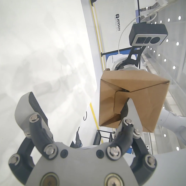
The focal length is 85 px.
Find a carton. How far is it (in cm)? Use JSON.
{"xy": [142, 91], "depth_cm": 11.0}
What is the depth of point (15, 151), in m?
0.170
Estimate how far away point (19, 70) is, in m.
0.180
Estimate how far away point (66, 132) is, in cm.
33.7
